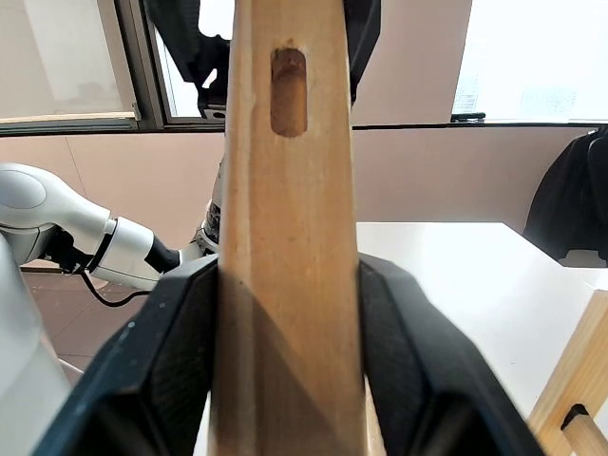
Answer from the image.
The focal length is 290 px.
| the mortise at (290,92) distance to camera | 9.8 cm |
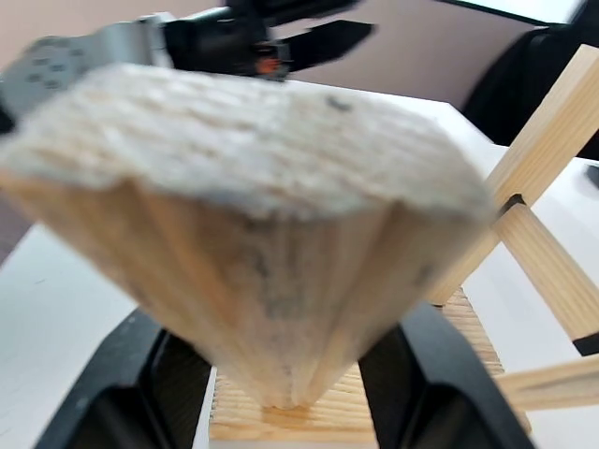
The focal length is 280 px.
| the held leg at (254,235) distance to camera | 4.1 cm |
